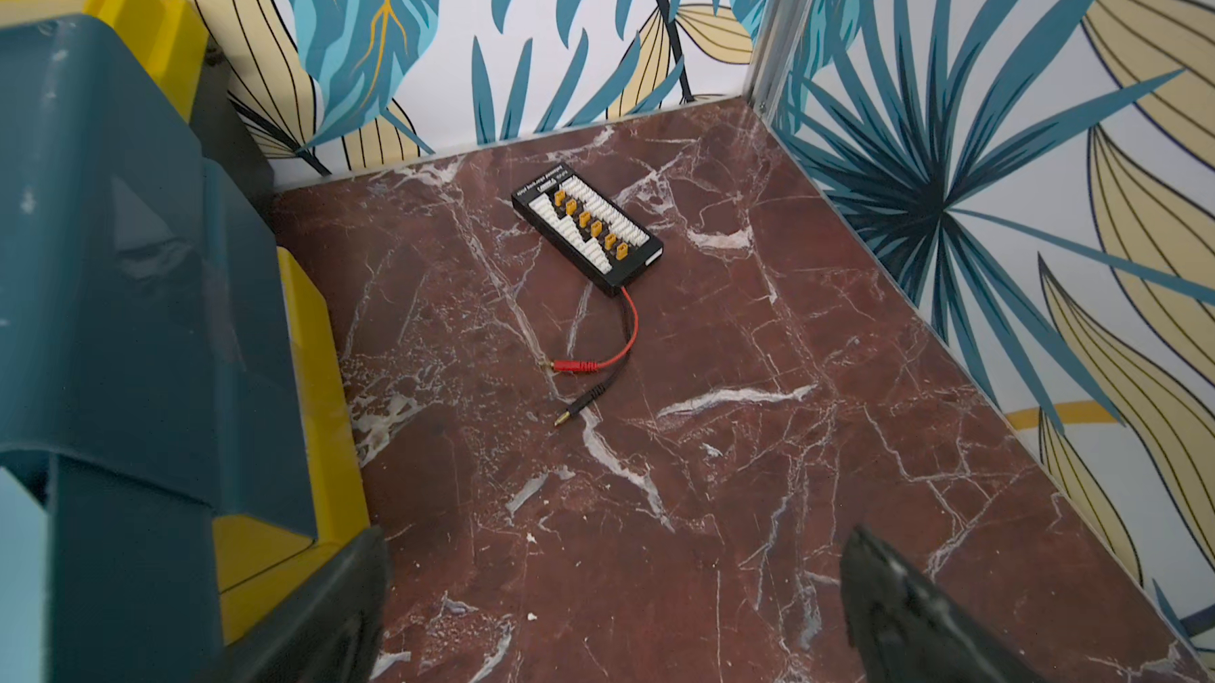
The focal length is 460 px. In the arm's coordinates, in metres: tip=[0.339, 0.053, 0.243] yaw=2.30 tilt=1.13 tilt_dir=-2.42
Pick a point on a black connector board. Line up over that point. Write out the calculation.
Black connector board: at (611, 248)
Spot straight below the gripper: (606, 632)
Gap right in the picture ≈ 0.000 m
Gap up in the picture ≈ 0.266 m
Picture right, in the arm's axes = (cos(yaw), sin(yaw)) = (cos(2.30), sin(2.30)) = (-0.666, 0.746)
Picture up, in the arm's axes = (-sin(yaw), cos(yaw)) = (-0.746, -0.666)
Move = gap right × picture right + gap up × picture up = 0.000 × (-0.666, 0.746) + 0.266 × (-0.746, -0.666) = (-0.198, -0.177) m
New position = tip + move = (0.339, 0.053) + (-0.198, -0.177) = (0.141, -0.124) m
Length of the move = √((-0.198)² + (-0.177)²) = 0.266 m
Lined up already (within 0.02 m)? 0.266 ≥ 0.02, so no
